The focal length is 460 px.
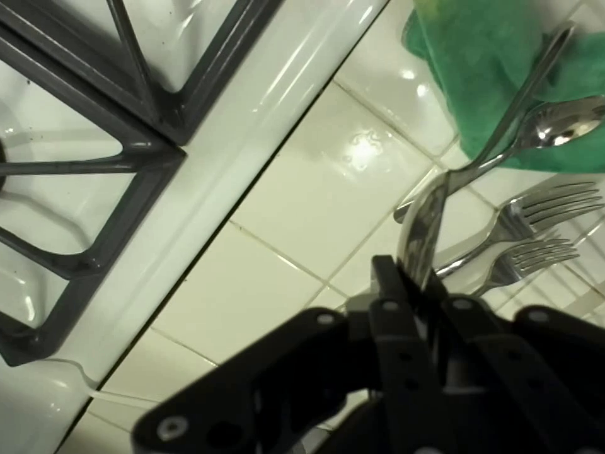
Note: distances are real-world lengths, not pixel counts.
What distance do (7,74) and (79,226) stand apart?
0.360ft

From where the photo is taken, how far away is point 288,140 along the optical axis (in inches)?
11.08

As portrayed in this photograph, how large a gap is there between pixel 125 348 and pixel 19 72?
0.207m

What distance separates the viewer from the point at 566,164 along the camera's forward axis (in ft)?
0.867

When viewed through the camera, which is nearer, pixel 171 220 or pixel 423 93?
pixel 423 93

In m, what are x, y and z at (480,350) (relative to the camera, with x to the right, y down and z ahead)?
(0.039, 0.027, 0.099)

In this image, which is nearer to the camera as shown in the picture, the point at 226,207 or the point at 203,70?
the point at 203,70

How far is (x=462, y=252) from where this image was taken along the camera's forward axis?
1.005 ft

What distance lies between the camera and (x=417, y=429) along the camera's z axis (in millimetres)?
74

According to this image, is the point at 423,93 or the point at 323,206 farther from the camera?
the point at 323,206

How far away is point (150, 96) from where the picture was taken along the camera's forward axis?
0.255 metres

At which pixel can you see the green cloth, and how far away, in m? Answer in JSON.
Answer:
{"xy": [474, 75], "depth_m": 0.226}

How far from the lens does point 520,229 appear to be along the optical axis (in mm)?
291

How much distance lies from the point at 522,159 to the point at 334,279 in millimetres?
142

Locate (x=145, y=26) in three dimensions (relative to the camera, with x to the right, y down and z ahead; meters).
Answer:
(-0.093, -0.119, 0.280)

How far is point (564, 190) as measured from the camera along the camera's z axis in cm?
28.0

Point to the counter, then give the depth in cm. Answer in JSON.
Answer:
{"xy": [323, 189], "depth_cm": 29.3}

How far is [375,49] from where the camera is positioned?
25.5 cm

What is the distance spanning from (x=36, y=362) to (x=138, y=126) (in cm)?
22.8
